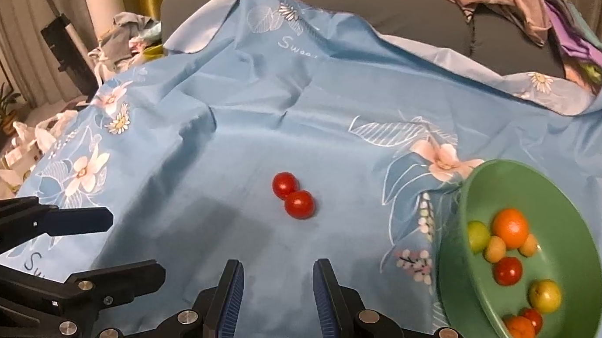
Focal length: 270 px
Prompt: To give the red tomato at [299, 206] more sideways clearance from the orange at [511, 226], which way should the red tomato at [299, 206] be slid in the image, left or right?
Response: left

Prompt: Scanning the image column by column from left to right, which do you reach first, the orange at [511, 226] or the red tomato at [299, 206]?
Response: the red tomato

